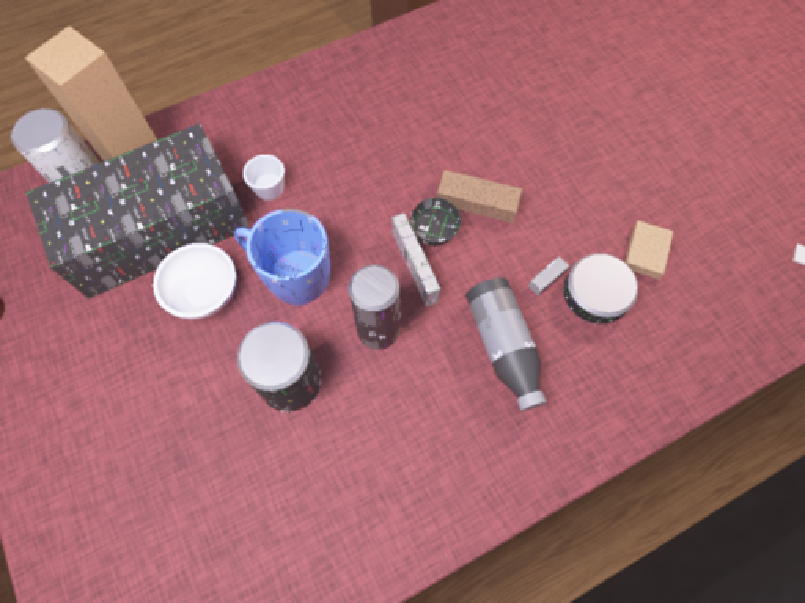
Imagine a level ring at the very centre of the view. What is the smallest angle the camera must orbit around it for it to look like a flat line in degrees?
67
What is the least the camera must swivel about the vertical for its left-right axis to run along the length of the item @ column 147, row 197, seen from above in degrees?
28
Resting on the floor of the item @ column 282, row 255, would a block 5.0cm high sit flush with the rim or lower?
yes
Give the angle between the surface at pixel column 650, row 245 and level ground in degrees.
0
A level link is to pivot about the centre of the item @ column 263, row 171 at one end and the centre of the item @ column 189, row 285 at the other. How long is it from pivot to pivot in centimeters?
17.0
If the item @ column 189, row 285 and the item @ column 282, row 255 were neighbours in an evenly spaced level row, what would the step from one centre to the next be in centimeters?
12.3
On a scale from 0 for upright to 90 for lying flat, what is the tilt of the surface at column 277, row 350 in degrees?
90
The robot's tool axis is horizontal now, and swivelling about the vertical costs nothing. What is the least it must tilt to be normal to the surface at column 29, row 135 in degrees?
90
